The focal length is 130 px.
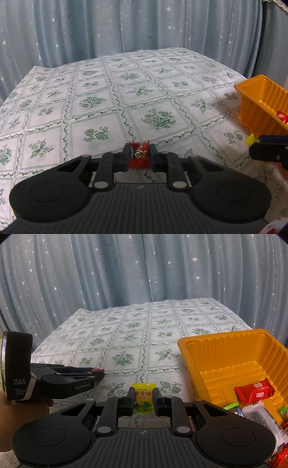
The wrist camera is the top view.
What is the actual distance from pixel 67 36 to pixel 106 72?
0.353 m

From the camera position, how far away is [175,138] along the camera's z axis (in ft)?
0.618

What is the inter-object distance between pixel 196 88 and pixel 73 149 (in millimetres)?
278

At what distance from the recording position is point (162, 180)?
5.57 inches

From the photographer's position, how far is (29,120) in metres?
0.215

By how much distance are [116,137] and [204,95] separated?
20.4 cm

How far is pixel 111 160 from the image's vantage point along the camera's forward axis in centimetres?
8.7

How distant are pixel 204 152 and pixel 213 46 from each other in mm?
859

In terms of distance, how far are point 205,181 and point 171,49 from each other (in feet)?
2.068

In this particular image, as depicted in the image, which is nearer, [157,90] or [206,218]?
[206,218]

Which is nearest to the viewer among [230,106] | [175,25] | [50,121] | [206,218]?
[206,218]

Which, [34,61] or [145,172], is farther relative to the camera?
[34,61]

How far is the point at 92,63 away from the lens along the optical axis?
452 millimetres

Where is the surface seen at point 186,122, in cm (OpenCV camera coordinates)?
(7.6, 1.4, 21.2)

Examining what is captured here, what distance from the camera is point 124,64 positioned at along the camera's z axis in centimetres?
42.3

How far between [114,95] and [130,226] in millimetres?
255

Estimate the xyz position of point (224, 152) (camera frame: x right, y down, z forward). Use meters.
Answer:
(0.122, 0.056, 0.163)

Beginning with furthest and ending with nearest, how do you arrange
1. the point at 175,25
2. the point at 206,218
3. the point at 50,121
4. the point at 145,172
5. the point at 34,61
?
the point at 175,25 > the point at 34,61 > the point at 50,121 > the point at 145,172 > the point at 206,218

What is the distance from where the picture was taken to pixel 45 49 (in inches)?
17.82

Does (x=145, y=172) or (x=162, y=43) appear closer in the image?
(x=145, y=172)

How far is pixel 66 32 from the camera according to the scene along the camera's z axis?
18.15 inches

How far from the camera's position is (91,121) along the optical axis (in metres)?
0.217

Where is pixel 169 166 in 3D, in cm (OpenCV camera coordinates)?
(1.9, 3.3, 8.0)
